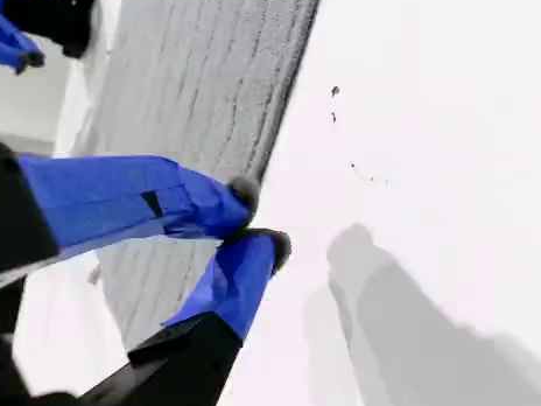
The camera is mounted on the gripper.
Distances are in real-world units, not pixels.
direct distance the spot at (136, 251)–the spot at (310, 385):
199 mm
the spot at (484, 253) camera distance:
114 mm
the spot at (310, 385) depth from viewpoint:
166 mm
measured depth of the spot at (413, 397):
128 mm
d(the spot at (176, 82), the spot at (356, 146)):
183 mm
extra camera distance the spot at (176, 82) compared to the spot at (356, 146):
155 mm
